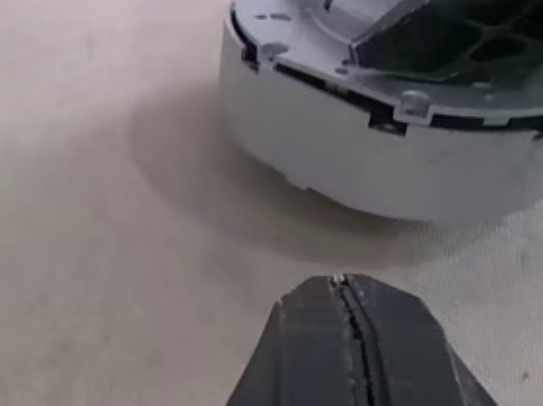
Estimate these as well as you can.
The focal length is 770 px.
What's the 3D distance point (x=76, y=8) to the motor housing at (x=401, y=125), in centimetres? 11.7 centimetres.
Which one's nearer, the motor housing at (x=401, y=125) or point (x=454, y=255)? The motor housing at (x=401, y=125).
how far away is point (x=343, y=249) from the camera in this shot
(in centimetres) 16.7 centimetres.
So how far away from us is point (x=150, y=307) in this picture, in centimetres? 15.2 centimetres.
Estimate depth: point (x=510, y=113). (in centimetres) 14.3 centimetres.
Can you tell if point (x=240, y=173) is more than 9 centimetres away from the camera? Yes.
